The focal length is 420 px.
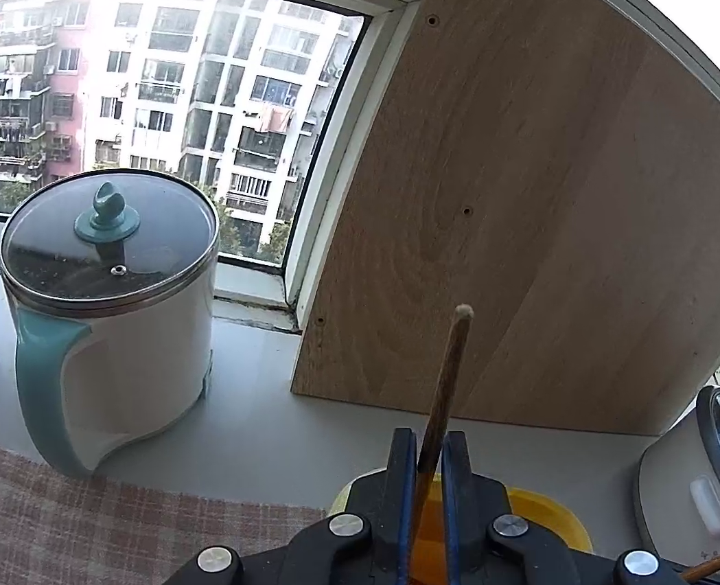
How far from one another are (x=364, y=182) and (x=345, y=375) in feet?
0.571

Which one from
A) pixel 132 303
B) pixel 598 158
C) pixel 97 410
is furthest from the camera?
pixel 598 158

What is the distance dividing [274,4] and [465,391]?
40.5 cm

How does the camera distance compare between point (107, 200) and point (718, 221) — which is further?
point (718, 221)

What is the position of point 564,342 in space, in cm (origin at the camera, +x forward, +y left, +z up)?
(37.8, -19.9, -4.7)

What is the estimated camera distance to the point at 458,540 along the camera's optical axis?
0.226 feet

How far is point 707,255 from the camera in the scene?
0.337 meters

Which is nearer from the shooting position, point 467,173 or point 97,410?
point 97,410

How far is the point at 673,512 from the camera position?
289mm

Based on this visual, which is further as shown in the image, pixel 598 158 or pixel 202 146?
pixel 202 146

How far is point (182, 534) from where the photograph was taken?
0.245m

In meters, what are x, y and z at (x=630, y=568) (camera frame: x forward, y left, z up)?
(0.050, -0.045, -0.048)

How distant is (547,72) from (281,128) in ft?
0.792

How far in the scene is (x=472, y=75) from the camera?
25.6 cm

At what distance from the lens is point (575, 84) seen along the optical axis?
0.257 meters

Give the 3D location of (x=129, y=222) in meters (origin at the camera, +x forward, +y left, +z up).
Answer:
(0.256, 0.158, 0.050)

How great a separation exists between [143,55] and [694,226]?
0.557 m

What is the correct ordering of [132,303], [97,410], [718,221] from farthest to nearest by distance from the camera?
[718,221] > [97,410] > [132,303]

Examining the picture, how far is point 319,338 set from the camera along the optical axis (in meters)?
0.353

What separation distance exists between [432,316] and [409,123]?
6.28 inches

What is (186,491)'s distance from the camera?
0.275m

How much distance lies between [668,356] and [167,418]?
1.748ft

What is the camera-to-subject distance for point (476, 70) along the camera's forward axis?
25.4cm
